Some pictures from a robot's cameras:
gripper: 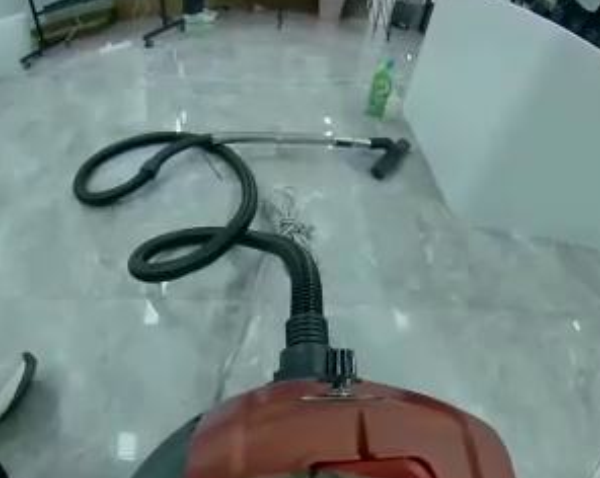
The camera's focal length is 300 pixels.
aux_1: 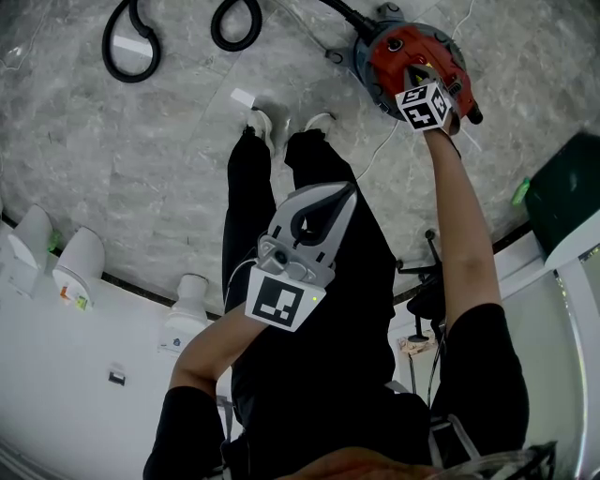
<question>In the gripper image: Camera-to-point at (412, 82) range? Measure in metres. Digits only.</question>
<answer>1.30</answer>
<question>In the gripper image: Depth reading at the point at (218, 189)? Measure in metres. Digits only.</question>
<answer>0.91</answer>
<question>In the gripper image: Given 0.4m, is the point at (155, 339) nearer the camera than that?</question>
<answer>No</answer>
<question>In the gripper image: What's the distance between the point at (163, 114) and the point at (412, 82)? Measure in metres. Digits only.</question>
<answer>1.05</answer>
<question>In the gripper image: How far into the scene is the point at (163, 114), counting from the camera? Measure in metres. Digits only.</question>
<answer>1.24</answer>
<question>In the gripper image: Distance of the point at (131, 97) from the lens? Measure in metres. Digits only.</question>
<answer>1.36</answer>
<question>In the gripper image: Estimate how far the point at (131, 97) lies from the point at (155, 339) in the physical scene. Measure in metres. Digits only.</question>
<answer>1.27</answer>
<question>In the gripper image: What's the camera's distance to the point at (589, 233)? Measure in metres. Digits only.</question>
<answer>0.85</answer>
